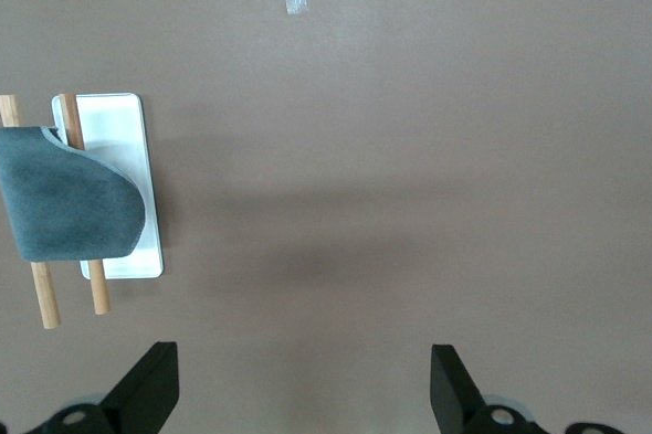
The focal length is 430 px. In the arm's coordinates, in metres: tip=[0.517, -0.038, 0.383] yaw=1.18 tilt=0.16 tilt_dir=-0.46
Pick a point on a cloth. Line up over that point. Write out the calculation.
Cloth: at (71, 198)
Spot straight below the gripper: (329, 162)
Gap right in the image ≈ -0.261 m
Gap up in the image ≈ -0.010 m
Image right, in the arm's axes = (cos(yaw), sin(yaw)) = (cos(1.18), sin(1.18)) = (0.381, 0.925)
Image up, in the arm's axes = (-sin(yaw), cos(yaw)) = (-0.925, 0.381)
Move = gap right * image right + gap up * image up = -0.261 * (0.381, 0.925) + (-0.010) * (-0.925, 0.381) = (-0.090, -0.245) m
Target = tip + move = (0.517, -0.038) + (-0.090, -0.245) = (0.427, -0.283) m
Length of the move = sqrt((-0.090)^2 + (-0.245)^2) = 0.261 m
Lined up to begin with (within 0.02 m)? 0.261 >= 0.02, so no
